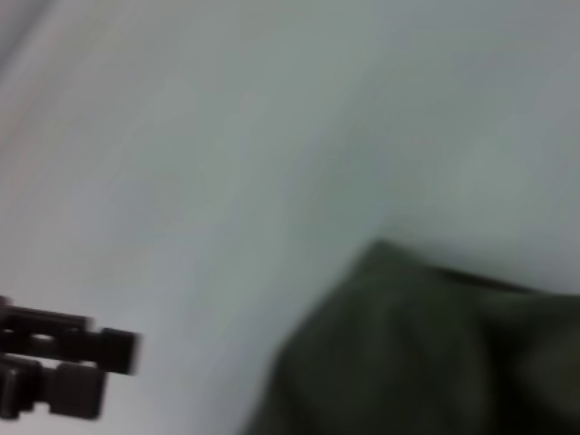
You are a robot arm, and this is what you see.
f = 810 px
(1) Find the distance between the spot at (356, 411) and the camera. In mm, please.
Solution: 379mm
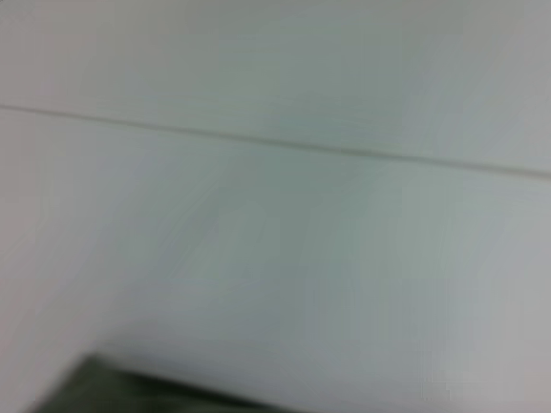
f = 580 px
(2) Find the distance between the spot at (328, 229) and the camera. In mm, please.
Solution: 363mm
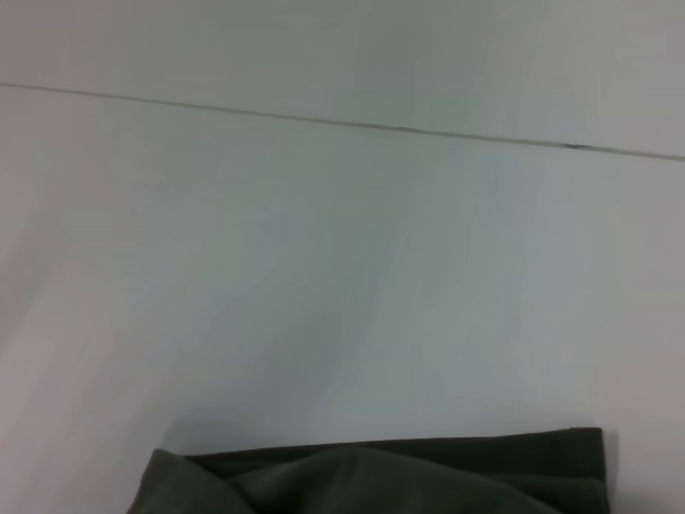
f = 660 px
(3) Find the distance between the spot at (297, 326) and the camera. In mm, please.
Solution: 406mm
